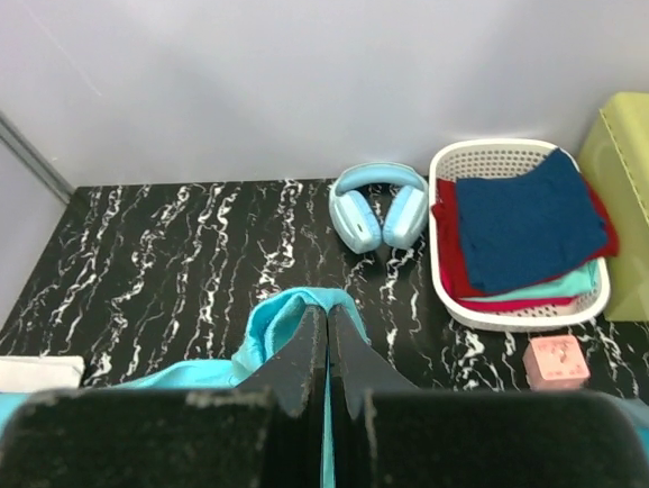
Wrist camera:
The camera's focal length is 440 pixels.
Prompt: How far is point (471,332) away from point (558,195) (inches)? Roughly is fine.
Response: 10

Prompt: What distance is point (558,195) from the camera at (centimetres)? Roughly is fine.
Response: 68

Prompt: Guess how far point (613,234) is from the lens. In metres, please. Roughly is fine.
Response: 0.61

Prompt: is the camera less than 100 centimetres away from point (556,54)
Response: Yep.

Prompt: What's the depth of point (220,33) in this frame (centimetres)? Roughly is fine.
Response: 67

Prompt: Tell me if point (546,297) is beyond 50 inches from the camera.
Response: Nope.

